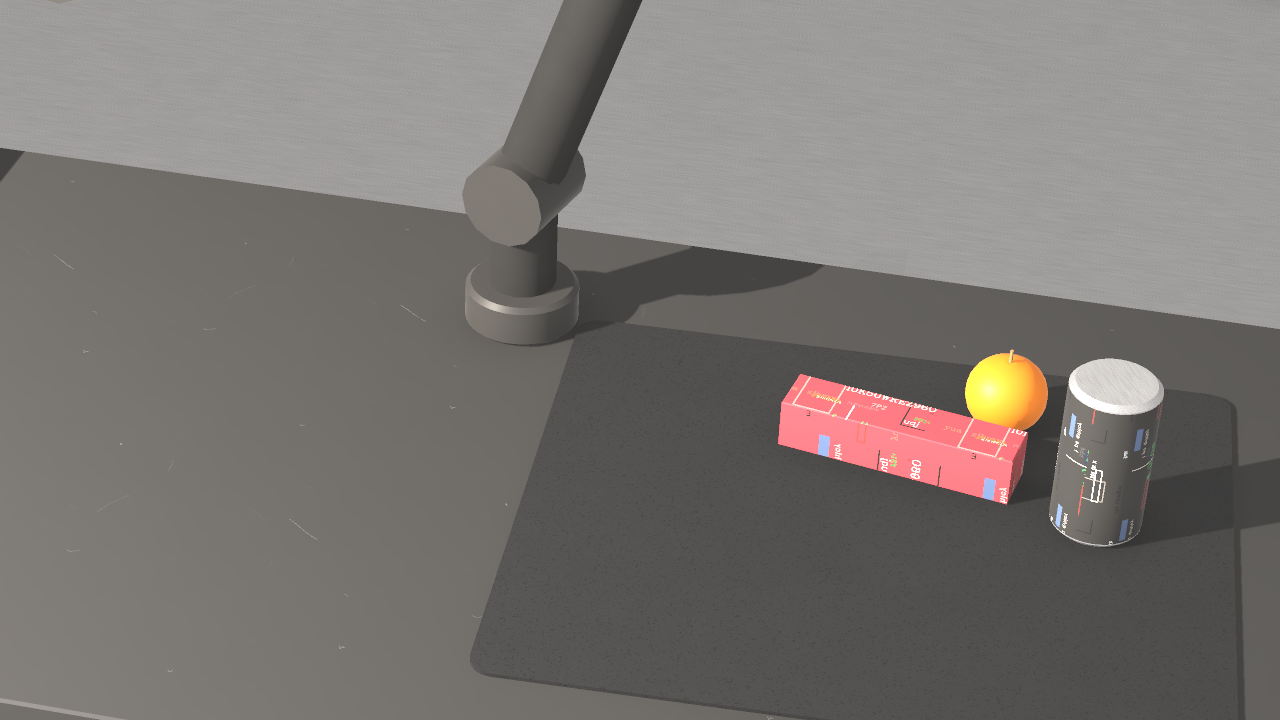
How far is the can located at (1106, 452) from where the picture was taken?
a) 3.6 feet
b) 6.4 feet
c) 11.6 feet
d) 21.0 feet
-> b)
Where along the depth axis is the spot at (1043, 400), counting from the camera?
a) 4.1 feet
b) 6.9 feet
-> b)
How far is the box located at (903, 438) from where the picture was taken?
a) 4.1 feet
b) 2.5 feet
c) 6.7 feet
-> c)
camera to the spot at (473, 274) distance pls
a) 7.3 feet
b) 3.7 feet
c) 2.6 feet
d) 5.2 feet
-> a)
The spot at (173, 608) or the spot at (626, 56), which one's closer?
a) the spot at (626, 56)
b) the spot at (173, 608)
-> b)
Depth estimate for the spot at (541, 277), please.
a) 13.0 feet
b) 23.4 feet
c) 7.2 feet
-> c)
Guess how far the spot at (1073, 398) is from the lens.
a) 6.4 feet
b) 3.4 feet
-> a)
